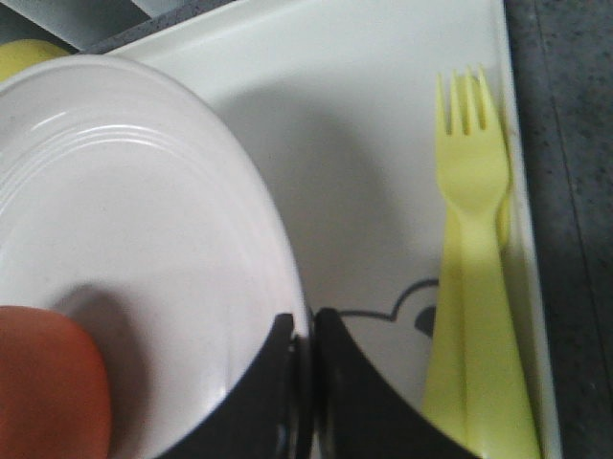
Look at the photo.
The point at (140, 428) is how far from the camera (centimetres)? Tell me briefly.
The depth of the point at (140, 428) is 15.1 cm.
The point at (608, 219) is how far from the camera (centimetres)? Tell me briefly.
The depth of the point at (608, 219) is 16.2 cm.
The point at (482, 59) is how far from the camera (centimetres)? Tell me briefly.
The depth of the point at (482, 59) is 19.1 cm.
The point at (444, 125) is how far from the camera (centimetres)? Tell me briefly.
The depth of the point at (444, 125) is 18.6 cm.
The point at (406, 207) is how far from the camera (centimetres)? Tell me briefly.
The depth of the point at (406, 207) is 19.5 cm.
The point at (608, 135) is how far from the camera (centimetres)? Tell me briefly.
The depth of the point at (608, 135) is 16.9 cm.
